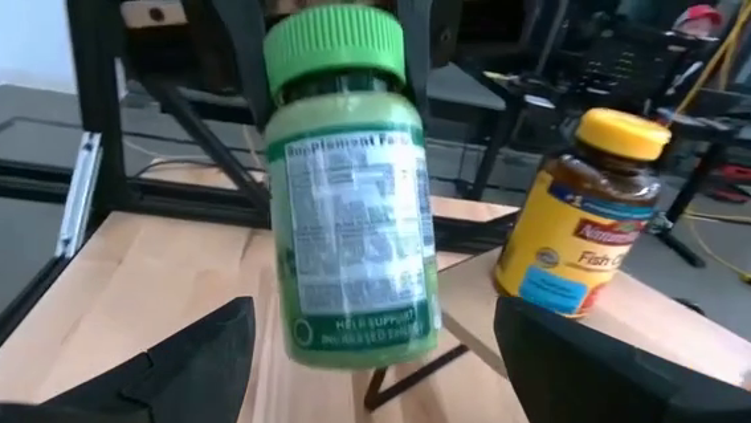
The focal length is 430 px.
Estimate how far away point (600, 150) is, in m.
0.26
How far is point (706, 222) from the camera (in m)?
3.21
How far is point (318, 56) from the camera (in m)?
0.13
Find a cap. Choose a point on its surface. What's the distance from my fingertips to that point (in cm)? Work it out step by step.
Where the fingertips would meet: at (382, 313), depth ≈ 10.9 cm
Cap: at (334, 37), depth ≈ 13.0 cm
Ahead = object depth - fingertip depth = 13.0 - 10.9 = 2.1 cm
Right of the fingertips ≈ -1.3 cm
Down from the fingertips ≈ -7.9 cm
Total distance = √(ahead² + right² + down²) = √(2.1² + (-1.3)² + (-7.9)²) = 8.3 cm
